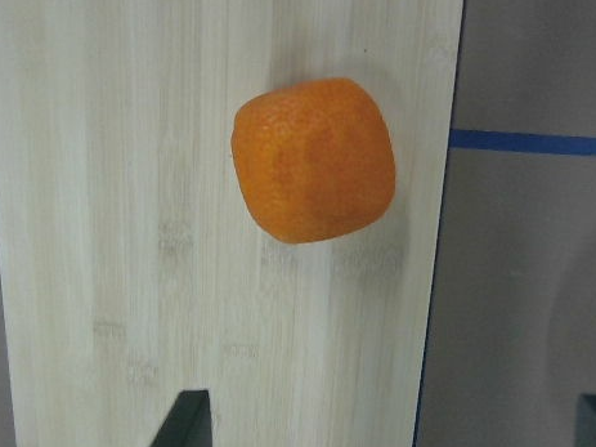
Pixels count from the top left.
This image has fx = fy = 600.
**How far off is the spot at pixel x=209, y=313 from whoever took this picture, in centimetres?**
I'd estimate 34.1 cm.

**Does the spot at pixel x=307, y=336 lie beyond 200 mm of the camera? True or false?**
True.

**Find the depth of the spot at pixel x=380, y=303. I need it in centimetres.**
Roughly 32.8 cm from the viewpoint.

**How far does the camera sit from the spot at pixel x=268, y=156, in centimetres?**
24.6 cm.

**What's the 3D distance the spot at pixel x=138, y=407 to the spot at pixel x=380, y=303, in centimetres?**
About 16.0 cm apart.

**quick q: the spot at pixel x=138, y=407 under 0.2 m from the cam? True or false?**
False.

